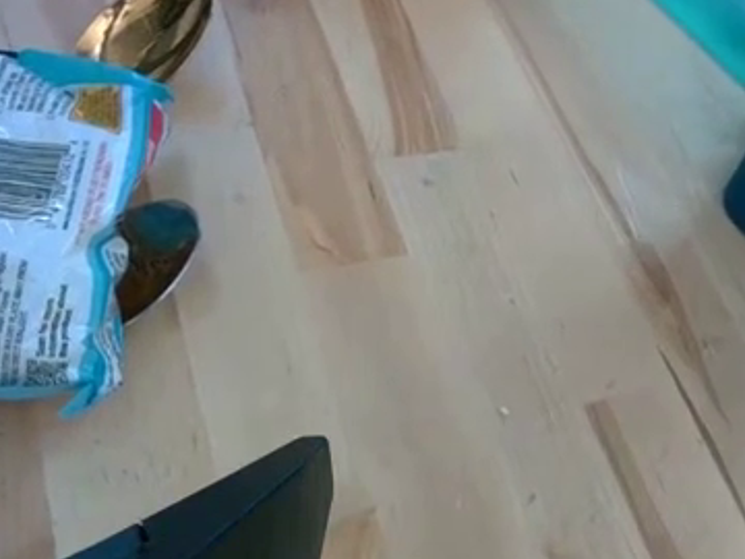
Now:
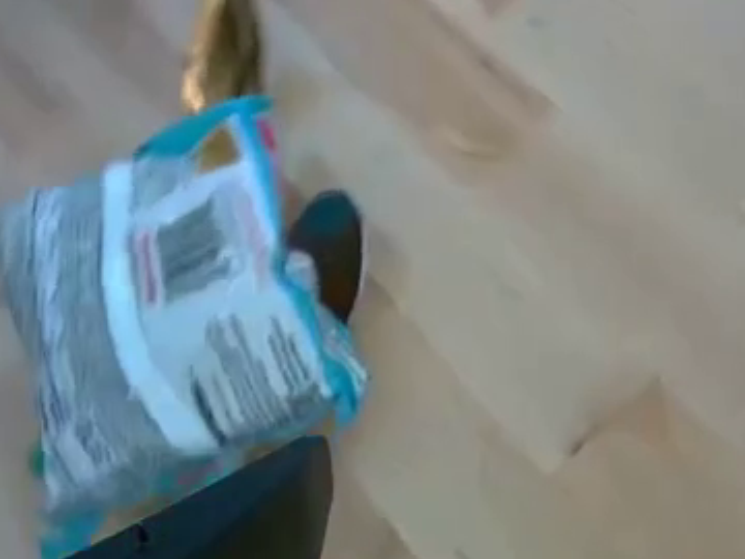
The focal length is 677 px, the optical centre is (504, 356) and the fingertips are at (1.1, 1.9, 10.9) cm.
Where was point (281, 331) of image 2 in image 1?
[64, 301]
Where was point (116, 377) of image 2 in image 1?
out of view
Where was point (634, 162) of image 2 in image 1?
[444, 330]
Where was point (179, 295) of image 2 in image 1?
out of view
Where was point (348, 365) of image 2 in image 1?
[108, 362]
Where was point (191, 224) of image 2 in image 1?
[31, 155]
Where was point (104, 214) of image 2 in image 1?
out of view
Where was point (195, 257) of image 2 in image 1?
[17, 186]
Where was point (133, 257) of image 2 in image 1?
out of view
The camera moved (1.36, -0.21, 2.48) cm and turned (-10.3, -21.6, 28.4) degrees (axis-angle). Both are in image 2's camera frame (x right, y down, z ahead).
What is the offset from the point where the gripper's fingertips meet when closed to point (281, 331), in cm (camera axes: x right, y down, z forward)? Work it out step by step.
In image 1: (64, 301)
Lens distortion: small
With the camera's turn undone = (64, 301) rotated by (10.3, 21.6, -28.4) degrees = (353, 327)
Disparity in x = 353 - 281 = 72 px
Pixels from centre = 353 - 504 = -151 px
Depth = (focal length * move right - pixels from centre * move ahead) / disparity = (677 * 1.36 - (-151) * 2.48) / 72 = (920.72 - (-374.48)) / 72 = 1295.2 / 72 = 18.0 cm
Right of the camera = (x - centre x) * depth / focal length = (281 - 504) * 18.0 / 677 = -5.9 cm
Down from the camera = (y - centre y) * depth / focal length = (331 - 356) * 18.0 / 677 = -0.7 cm
From the fingertips = (right, down, depth) - fingertips = (-5.9, -0.7, 18.0) - (1.1, 1.9, 10.9) = (-7.0, -2.6, 7.1) cm
Is that point where the fingertips would close? no
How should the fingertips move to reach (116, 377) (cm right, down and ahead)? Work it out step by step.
In image 1: out of view, so can't triangulate
Depth ~ 18.4 cm
Right of the camera = (x - centre x) * depth / focal length = (116 - 504) * 18.4 / 677 = -10.5 cm
Down from the camera = (y - centre y) * depth / focal length = (377 - 356) * 18.4 / 677 = 0.6 cm
From the fingertips = (right, down, depth) - fingertips = (-10.5, 0.6, 18.4) - (1.1, 1.9, 10.9) = (-11.6, -1.3, 7.5) cm
Is that point where the fingertips would close? no
